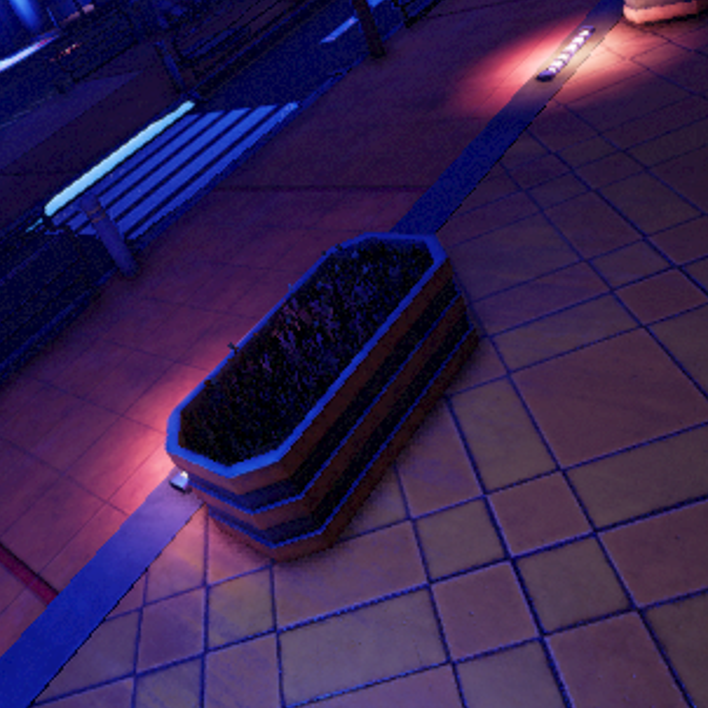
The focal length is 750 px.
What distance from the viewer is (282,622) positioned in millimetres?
4365

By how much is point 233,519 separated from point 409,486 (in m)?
1.09

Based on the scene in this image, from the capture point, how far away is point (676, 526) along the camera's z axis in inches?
160

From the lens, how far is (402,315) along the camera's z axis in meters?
4.71

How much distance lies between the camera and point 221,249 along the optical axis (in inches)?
324

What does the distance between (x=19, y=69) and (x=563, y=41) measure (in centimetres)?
2729

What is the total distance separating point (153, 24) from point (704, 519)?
24.9 metres

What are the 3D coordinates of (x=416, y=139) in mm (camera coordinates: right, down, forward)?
(681, -2488, 8590)

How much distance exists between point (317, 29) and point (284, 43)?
2.43 feet

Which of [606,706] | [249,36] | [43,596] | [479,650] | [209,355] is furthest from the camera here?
[249,36]

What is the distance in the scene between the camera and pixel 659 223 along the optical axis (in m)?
5.89

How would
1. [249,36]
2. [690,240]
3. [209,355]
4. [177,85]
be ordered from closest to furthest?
[690,240] < [209,355] < [177,85] < [249,36]

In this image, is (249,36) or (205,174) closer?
(205,174)

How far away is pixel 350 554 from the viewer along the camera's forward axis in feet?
15.0

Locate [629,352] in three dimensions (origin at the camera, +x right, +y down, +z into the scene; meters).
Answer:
(1.67, -0.04, 5.03)

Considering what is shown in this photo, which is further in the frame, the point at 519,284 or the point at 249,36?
the point at 249,36

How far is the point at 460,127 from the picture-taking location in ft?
27.6

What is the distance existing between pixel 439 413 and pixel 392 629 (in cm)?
151

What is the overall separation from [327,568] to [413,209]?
3.91 metres

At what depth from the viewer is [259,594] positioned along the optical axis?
4.56 m

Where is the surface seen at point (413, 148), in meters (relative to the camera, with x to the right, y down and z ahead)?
(0.64, -2.33, 8.42)

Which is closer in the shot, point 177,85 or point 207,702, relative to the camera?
point 207,702

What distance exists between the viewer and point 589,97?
784 cm
